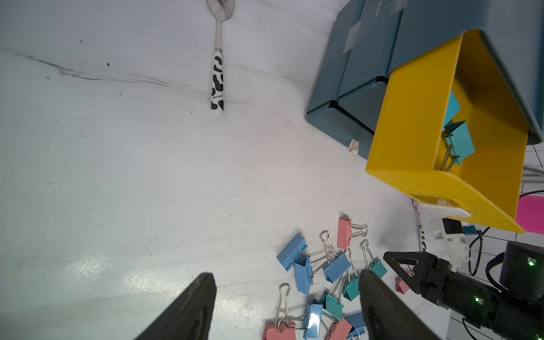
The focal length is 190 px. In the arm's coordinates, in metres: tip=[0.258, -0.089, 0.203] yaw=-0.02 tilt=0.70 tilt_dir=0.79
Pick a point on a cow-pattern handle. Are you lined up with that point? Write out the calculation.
Cow-pattern handle: pixel (218, 97)
Spot straight below the gripper: (210, 213)
Offset right in the image ≈ 0.006 m
Offset up in the image ≈ 0.144 m
Image right, in the arm's axes = (cos(yaw), sin(yaw)) = (cos(-0.02), sin(-0.02)) = (1.000, -0.020)
Image up, in the arm's axes = (-sin(yaw), cos(yaw)) = (0.020, 1.000)
Move = offset right * image right + offset up * image up = 0.006 * (1.000, -0.020) + 0.144 * (0.020, 1.000) = (0.009, 0.144) m
New position = tip + move = (0.258, -0.089) + (0.009, 0.144) = (0.267, 0.055) m
Distance to move = sqrt(0.009^2 + 0.144^2) = 0.144 m
Lined up (within 0.02 m)? 0.144 >= 0.02, so no
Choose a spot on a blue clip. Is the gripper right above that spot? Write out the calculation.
Blue clip: pixel (291, 253)
Spot straight below the gripper: (210, 213)
Offset right in the image ≈ 0.118 m
Offset up in the image ≈ -0.067 m
Image right, in the arm's axes = (cos(yaw), sin(yaw)) = (cos(-0.02), sin(-0.02)) = (1.000, -0.020)
Image up, in the arm's axes = (-sin(yaw), cos(yaw)) = (0.020, 1.000)
Move = offset right * image right + offset up * image up = 0.118 * (1.000, -0.020) + (-0.067) * (0.020, 1.000) = (0.117, -0.069) m
New position = tip + move = (0.258, -0.089) + (0.117, -0.069) = (0.375, -0.158) m
Distance to move = sqrt(0.117^2 + (-0.069)^2) = 0.136 m
Lined up (within 0.02 m)? 0.136 >= 0.02, so no
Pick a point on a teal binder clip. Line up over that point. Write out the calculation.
Teal binder clip: pixel (461, 149)
Spot straight below the gripper: (210, 213)
Offset right in the image ≈ 0.272 m
Offset up in the image ≈ 0.078 m
Image right, in the arm's axes = (cos(yaw), sin(yaw)) = (cos(-0.02), sin(-0.02)) = (1.000, -0.020)
Image up, in the arm's axes = (-sin(yaw), cos(yaw)) = (0.020, 1.000)
Move = offset right * image right + offset up * image up = 0.272 * (1.000, -0.020) + 0.078 * (0.020, 1.000) = (0.274, 0.073) m
New position = tip + move = (0.258, -0.089) + (0.274, 0.073) = (0.532, -0.016) m
Distance to move = sqrt(0.274^2 + 0.073^2) = 0.284 m
Lined up before the move (within 0.02 m)? 0.284 >= 0.02, so no
